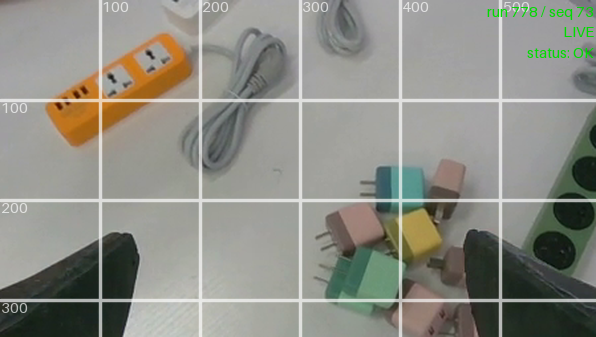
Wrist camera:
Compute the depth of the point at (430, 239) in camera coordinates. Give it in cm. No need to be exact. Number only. 53
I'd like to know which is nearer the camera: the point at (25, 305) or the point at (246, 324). point at (25, 305)
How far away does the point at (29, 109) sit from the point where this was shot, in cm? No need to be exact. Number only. 65
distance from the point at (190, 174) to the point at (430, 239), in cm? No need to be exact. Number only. 25
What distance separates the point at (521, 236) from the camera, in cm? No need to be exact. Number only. 55
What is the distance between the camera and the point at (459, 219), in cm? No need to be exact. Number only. 56
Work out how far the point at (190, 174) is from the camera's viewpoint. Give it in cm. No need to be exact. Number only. 61
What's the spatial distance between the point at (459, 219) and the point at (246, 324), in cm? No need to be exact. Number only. 23
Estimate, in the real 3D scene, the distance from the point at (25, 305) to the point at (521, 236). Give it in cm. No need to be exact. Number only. 53
